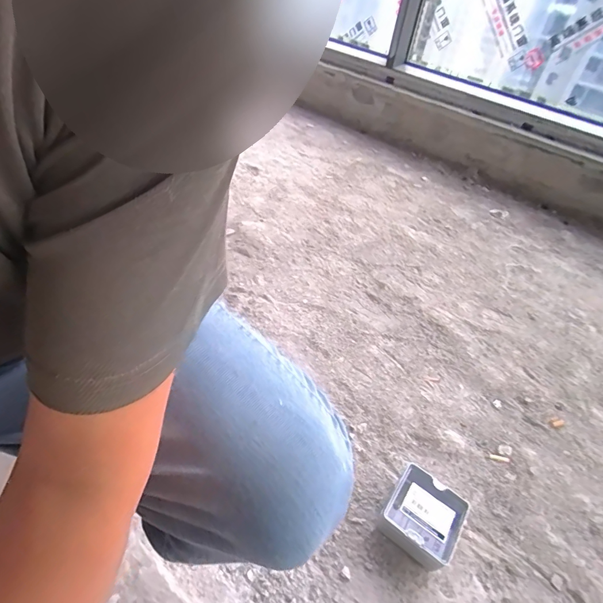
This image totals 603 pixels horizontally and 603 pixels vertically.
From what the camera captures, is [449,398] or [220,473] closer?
[220,473]

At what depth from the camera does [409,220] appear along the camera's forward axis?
4.017ft

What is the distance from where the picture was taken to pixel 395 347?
84.4cm

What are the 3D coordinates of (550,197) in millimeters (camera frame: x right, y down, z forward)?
(808, -337, 1247)

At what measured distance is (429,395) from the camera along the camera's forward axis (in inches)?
29.53

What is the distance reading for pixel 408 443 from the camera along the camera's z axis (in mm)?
680

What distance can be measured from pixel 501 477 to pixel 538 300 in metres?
0.510

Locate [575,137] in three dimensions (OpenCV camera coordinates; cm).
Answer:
(80.8, -48.5, 113.4)

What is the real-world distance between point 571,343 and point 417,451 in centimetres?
47.8

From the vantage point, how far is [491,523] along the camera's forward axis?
59.9 cm

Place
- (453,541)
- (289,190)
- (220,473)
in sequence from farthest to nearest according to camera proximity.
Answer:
1. (289,190)
2. (453,541)
3. (220,473)

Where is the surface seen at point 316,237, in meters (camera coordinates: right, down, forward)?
(0.043, -0.188, 1.135)

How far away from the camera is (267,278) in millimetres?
955

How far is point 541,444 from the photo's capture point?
698 millimetres

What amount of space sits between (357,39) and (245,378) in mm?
2035

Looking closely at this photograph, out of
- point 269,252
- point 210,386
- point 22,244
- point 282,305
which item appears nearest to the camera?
point 22,244

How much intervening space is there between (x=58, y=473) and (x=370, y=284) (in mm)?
854

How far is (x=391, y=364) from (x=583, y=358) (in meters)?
0.426

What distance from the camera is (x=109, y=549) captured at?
219 mm

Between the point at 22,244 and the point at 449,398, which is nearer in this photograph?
the point at 22,244

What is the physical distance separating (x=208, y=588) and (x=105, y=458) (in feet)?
1.360

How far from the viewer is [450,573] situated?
547 mm

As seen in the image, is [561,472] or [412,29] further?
[412,29]
